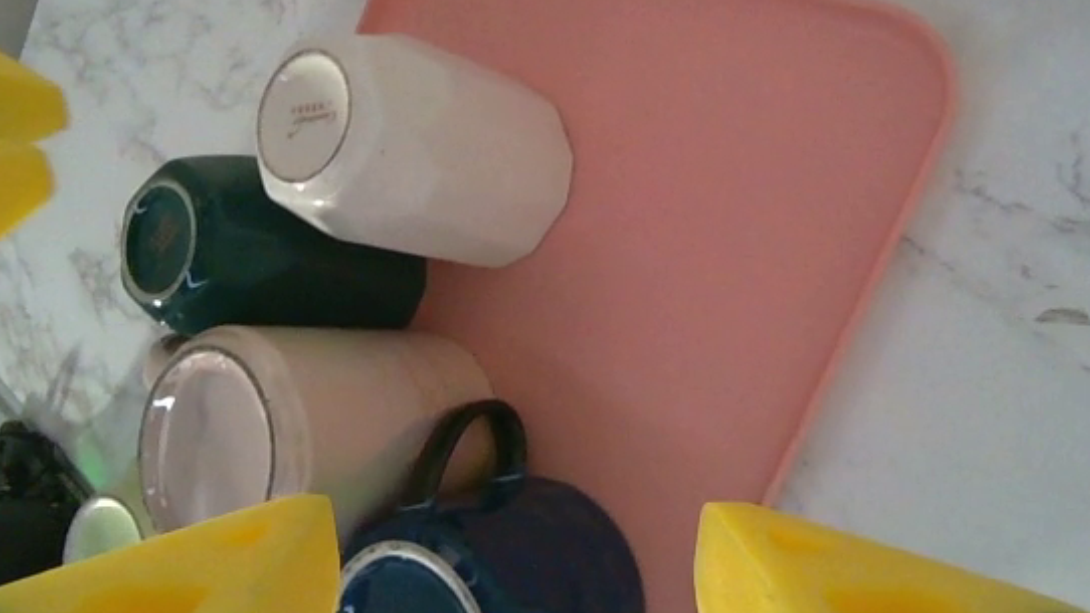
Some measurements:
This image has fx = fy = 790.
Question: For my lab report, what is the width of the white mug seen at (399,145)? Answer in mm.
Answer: About 72 mm.

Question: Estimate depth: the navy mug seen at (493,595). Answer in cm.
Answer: About 24 cm.

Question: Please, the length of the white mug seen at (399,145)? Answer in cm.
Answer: About 12 cm.

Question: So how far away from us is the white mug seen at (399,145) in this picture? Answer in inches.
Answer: About 10 in.

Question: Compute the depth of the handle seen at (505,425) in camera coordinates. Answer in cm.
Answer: About 32 cm.

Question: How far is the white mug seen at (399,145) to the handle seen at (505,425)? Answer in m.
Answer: About 0.13 m.

